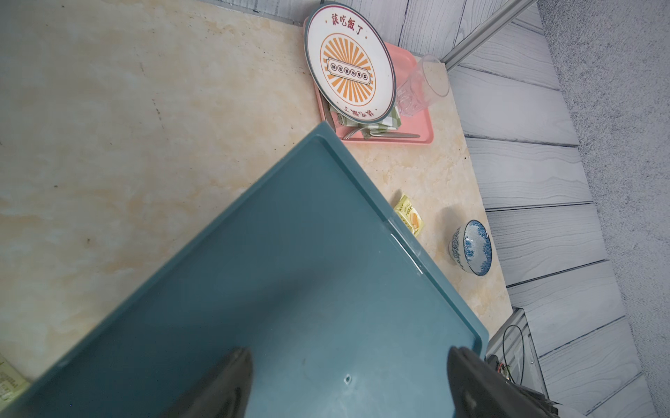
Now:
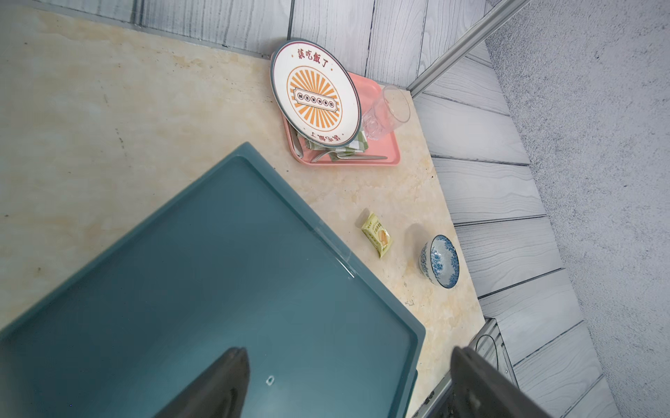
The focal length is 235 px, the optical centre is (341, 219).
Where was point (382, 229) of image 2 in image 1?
[414, 212]
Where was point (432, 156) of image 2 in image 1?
[466, 135]
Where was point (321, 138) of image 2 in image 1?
[355, 113]
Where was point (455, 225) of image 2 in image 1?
[487, 210]
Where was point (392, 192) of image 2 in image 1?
[423, 173]
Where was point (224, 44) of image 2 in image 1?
[255, 9]
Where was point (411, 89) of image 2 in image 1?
[446, 61]
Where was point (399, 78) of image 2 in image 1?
[434, 48]
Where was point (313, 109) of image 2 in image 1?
[346, 81]
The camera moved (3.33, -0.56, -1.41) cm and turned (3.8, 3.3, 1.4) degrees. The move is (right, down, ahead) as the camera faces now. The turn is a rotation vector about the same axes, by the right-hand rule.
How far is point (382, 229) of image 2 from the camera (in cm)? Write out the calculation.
Match in image 1: (414, 212)
Lens distortion: small
With the camera's turn undone = (414, 212) rotated by (-3.8, -3.3, -1.4) degrees = (399, 226)
Shift in x = 399 − 382 = 17 px
Pixels from centre = 399 − 341 = 58 px
Depth = (focal length × move right − pixels from centre × move ahead) ÷ shift = (235 × 3.33 − 58 × (-1.41)) ÷ 17 = (782.55 − (-81.78)) ÷ 17 = 864.33 ÷ 17 = 50.8 cm
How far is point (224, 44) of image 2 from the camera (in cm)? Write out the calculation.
Match in image 1: (255, 9)
Lens distortion: small, but non-square pixels can throw off triangulation
Depth ≈ 41.2 cm
